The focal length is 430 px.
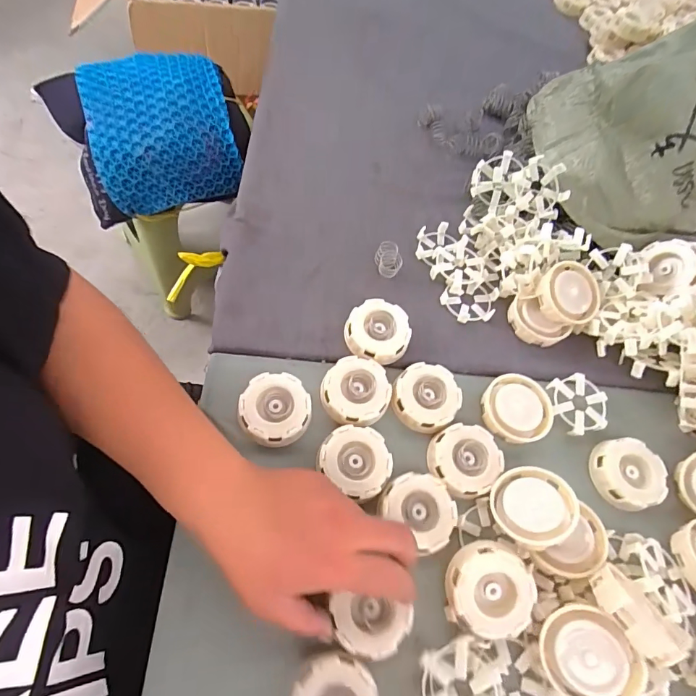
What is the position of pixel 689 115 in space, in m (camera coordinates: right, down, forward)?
(0.292, -0.199, 0.367)

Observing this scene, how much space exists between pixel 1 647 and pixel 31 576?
3.1 centimetres

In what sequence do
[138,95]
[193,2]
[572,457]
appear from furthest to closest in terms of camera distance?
[193,2] → [138,95] → [572,457]

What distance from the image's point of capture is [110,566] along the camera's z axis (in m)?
0.32

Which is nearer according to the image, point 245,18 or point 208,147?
point 208,147

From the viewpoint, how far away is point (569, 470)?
0.40m

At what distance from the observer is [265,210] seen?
47.4cm

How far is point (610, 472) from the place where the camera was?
0.38 m

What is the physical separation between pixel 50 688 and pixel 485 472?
33.1cm

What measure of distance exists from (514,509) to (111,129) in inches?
33.01

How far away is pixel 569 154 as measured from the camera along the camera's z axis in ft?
1.46

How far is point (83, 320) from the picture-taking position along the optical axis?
1.023 ft

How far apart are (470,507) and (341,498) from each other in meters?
0.14

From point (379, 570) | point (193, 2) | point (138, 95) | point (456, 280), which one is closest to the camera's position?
point (379, 570)

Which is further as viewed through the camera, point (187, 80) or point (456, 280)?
point (187, 80)

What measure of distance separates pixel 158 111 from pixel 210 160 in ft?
0.37

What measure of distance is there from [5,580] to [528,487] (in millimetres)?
347

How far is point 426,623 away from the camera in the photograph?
1.112 ft

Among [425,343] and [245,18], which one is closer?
[425,343]

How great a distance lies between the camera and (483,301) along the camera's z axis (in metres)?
0.46

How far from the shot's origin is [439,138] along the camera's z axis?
54.8 centimetres

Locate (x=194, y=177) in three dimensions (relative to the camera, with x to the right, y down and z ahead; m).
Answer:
(-0.282, -0.314, 0.790)

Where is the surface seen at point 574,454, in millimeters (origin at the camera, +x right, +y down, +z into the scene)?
(212, 100, 403)
